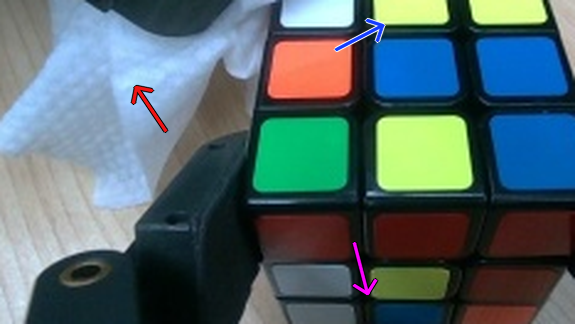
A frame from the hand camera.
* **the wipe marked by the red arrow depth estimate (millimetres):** 120
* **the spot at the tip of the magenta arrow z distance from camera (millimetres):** 93
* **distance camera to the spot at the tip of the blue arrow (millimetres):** 87
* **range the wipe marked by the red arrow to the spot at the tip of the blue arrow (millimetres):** 58
